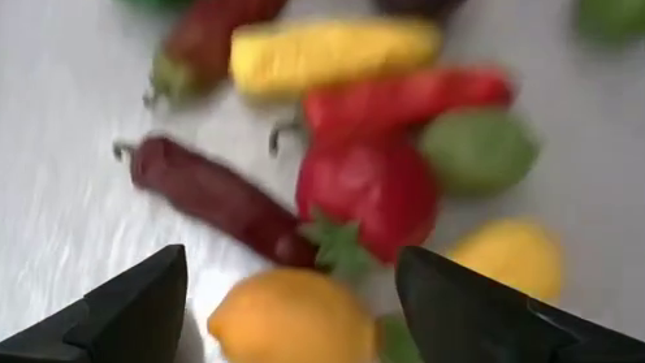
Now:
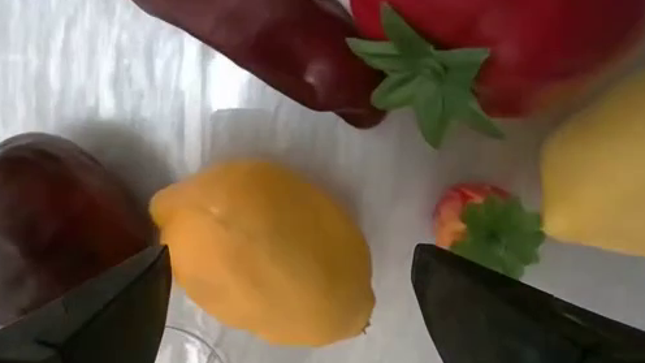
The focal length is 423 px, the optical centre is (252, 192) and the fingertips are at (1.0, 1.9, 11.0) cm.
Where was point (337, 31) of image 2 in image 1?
[291, 224]
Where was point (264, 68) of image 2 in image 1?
[253, 241]
